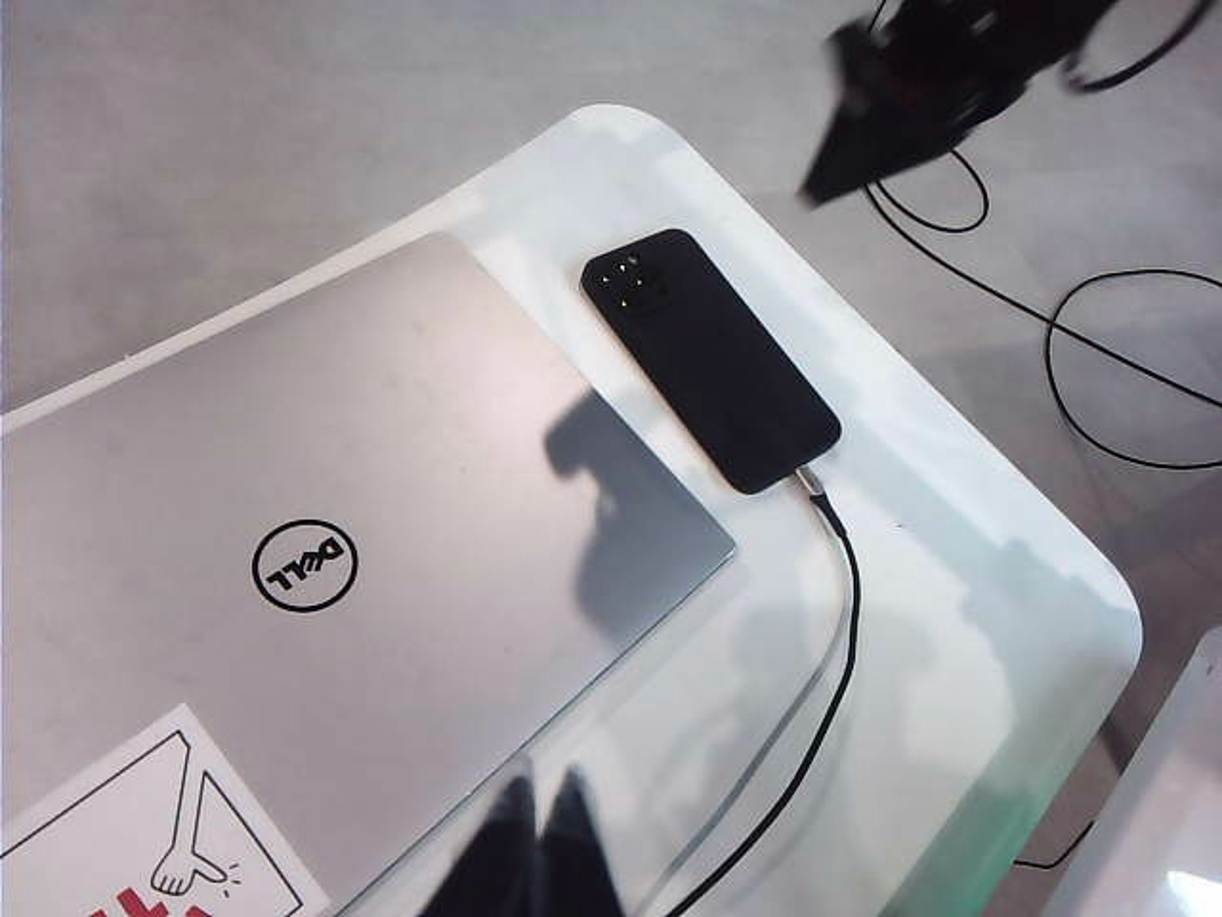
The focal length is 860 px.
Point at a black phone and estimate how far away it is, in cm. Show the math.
Pixel: (753, 411)
Opposite edges: (626, 245), (795, 467)
Size in the image = √((795 - 626)² + (467 - 245)²) = 279 px
Physical size ≈ 16.0 cm
Depth = focal length × physical size / size in the image = 860 × 16.0 / 279 = 49.3 cm
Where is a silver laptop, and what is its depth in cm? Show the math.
Pixel: (358, 530)
Opposite edges: (18, 811), (543, 335)
Size in the image = √((543 - 18)² + (811 - 335)²) = 709 px
Physical size ≈ 28.6 cm
Depth = focal length × physical size / size in the image = 860 × 28.6 / 709 = 34.7 cm
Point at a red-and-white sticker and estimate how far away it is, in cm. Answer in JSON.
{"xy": [155, 831], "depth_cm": 30.0}
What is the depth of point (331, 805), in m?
0.319
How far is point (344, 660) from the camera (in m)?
0.343
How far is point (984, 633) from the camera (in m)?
0.458
